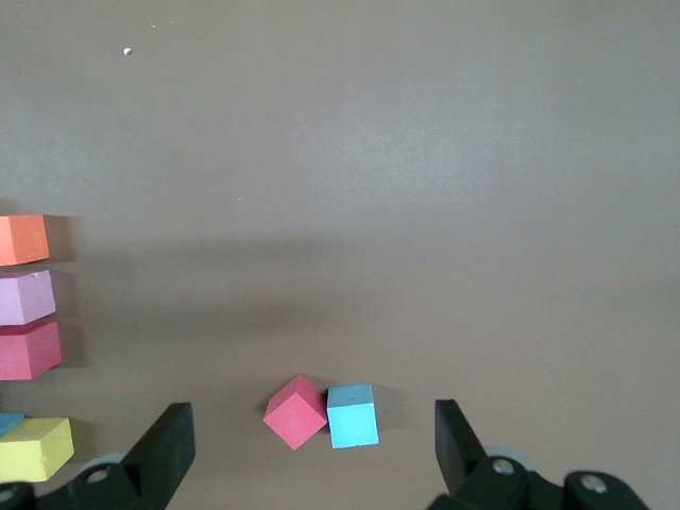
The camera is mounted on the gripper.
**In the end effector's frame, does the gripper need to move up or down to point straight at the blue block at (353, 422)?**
down

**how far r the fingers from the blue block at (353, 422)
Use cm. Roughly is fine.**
41

